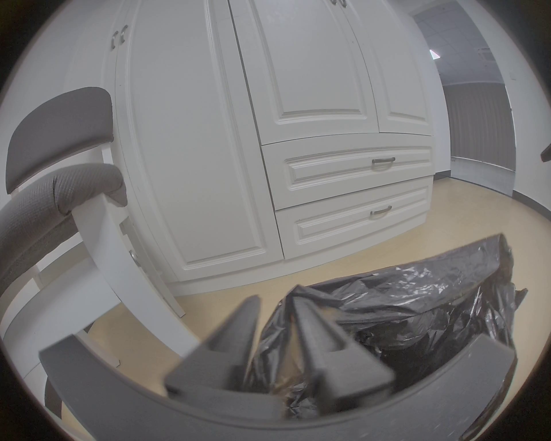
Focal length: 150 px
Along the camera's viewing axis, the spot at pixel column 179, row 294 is 50.9 centimetres out.
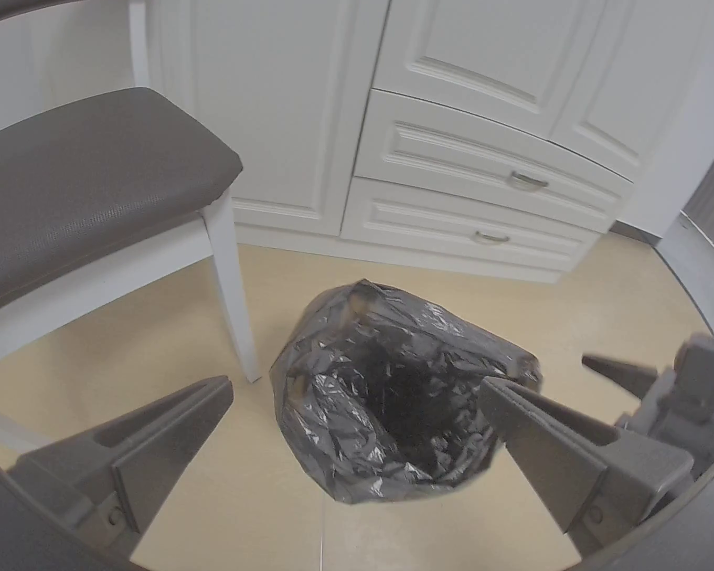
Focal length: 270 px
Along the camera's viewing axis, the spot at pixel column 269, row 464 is 41.5 centimetres out.
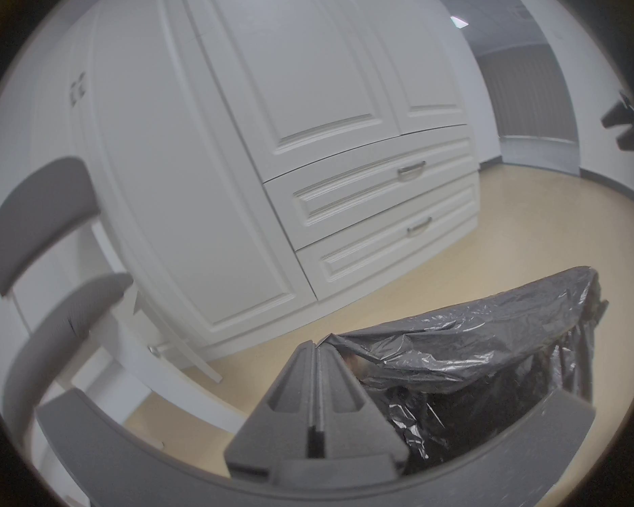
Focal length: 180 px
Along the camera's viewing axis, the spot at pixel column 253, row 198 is 37.7 centimetres out.
